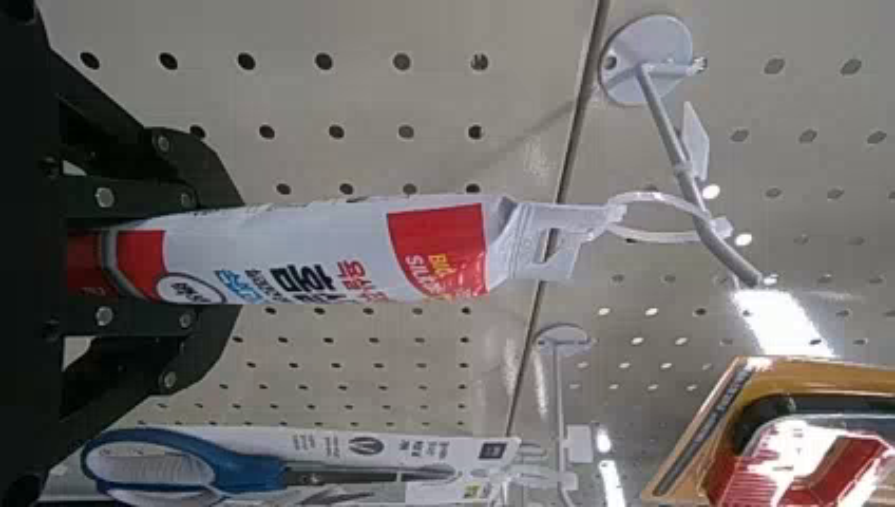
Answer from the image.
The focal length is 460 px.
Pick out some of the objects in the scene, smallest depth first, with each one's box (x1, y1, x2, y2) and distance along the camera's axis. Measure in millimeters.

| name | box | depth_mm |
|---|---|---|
| white pegboard hook | [599, 15, 762, 287] | 167 |
| red tool in packaging | [642, 357, 895, 507] | 203 |

